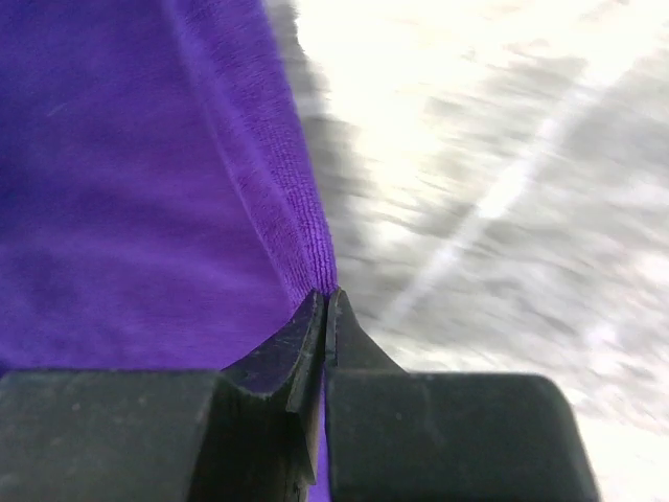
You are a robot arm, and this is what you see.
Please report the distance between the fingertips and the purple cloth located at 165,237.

It's 72mm.

